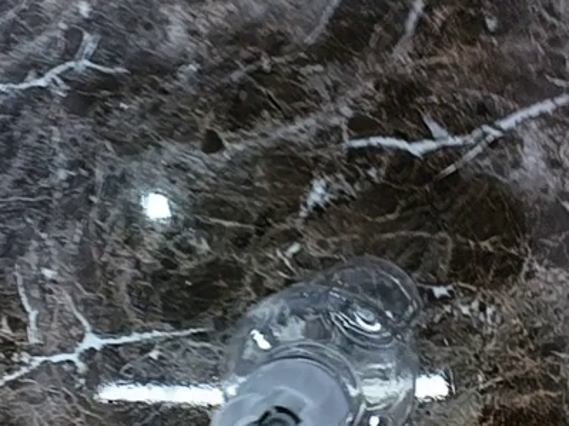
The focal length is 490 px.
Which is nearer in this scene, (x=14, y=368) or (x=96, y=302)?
(x=96, y=302)

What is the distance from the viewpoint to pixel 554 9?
0.829 ft

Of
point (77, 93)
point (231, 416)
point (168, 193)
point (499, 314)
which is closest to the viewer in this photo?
point (231, 416)

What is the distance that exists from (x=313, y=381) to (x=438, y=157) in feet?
0.618

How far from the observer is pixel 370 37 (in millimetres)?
286

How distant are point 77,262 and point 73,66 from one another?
15.6 centimetres

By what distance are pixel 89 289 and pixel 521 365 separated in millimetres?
305

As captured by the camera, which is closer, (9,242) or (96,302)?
(96,302)

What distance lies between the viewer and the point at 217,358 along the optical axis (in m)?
0.316

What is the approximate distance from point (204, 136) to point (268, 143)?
4.5cm

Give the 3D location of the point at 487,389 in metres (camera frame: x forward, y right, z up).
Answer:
(0.265, 0.124, -0.105)

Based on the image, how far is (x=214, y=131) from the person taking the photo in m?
0.317

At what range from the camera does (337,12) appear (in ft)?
0.958

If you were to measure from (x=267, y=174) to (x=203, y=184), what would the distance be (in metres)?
0.045

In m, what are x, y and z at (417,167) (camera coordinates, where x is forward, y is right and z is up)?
(0.280, 0.078, 0.027)

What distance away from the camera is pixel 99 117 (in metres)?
0.344

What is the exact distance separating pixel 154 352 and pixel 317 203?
0.158 metres

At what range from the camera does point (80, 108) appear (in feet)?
1.146

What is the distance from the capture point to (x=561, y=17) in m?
0.251

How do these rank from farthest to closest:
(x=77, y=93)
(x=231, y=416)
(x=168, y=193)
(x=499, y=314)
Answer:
1. (x=77, y=93)
2. (x=168, y=193)
3. (x=499, y=314)
4. (x=231, y=416)

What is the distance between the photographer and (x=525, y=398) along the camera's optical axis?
0.847 feet

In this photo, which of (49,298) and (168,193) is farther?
(49,298)

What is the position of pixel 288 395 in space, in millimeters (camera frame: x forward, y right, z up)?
(120, 1, -47)
